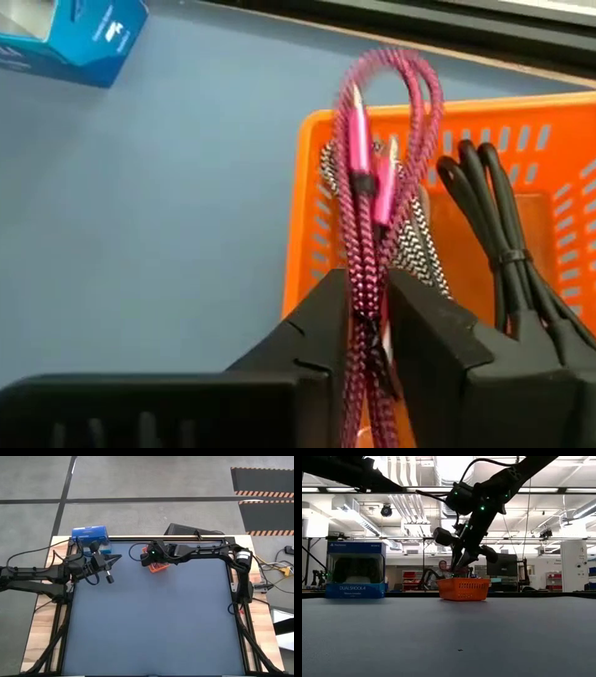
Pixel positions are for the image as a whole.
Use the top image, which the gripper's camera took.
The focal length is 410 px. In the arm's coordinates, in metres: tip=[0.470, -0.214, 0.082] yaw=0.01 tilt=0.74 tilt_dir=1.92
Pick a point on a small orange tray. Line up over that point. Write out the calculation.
Small orange tray: pixel (587, 162)
Going straight down, the gripper lands at: (375, 290)
Gap right in the picture: about 0.072 m
Gap up in the picture: about 0.052 m
Picture right, in the arm's axes = (cos(yaw), sin(yaw)) = (cos(0.01), sin(0.01)) = (1.000, 0.010)
Picture up, in the arm's axes = (-sin(yaw), cos(yaw)) = (-0.010, 1.000)
Move = gap right * picture right + gap up * picture up = 0.072 * (1.000, 0.010) + 0.052 * (-0.010, 1.000) = (0.071, 0.053) m
Target = tip + move = (0.470, -0.214) + (0.071, 0.053) = (0.541, -0.161) m
Length of the move = sqrt(0.071^2 + 0.053^2) = 0.089 m
Lined up already (within 0.02 m)? 0.089 >= 0.02, so no
